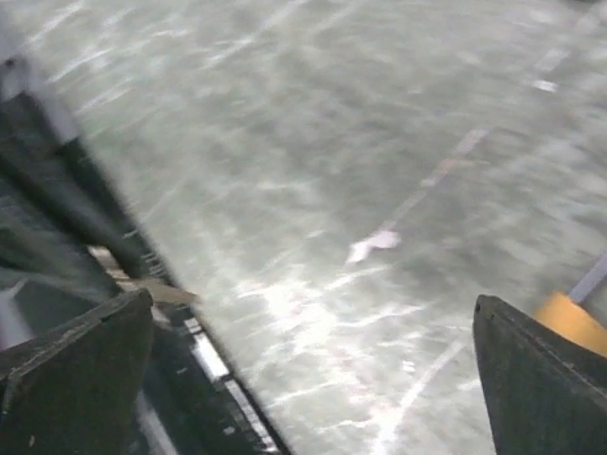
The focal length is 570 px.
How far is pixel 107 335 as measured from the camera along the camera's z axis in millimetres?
124

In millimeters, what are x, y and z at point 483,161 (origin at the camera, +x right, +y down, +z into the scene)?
(103, -38, 324)

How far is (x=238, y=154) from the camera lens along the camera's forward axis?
0.41 metres

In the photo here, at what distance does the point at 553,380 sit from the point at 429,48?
0.30 m

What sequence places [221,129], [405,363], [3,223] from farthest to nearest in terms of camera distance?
1. [221,129]
2. [405,363]
3. [3,223]

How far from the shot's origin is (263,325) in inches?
14.56

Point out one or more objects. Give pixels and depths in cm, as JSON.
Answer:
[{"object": "larger padlock", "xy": [581, 326], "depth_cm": 26.8}]

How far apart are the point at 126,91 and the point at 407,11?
0.783 ft

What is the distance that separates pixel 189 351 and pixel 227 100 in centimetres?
18.0

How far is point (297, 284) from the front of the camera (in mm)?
364

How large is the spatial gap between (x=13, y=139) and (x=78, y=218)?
29mm

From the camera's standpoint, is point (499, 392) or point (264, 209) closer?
point (499, 392)

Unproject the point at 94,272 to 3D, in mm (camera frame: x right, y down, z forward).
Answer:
(-64, 14, 178)

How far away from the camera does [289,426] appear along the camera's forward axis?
34.7 cm

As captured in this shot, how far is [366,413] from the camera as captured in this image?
326 millimetres

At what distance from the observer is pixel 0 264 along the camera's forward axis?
0.620 ft

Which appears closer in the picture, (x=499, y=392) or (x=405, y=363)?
(x=499, y=392)

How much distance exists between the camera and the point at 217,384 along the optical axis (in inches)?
14.83
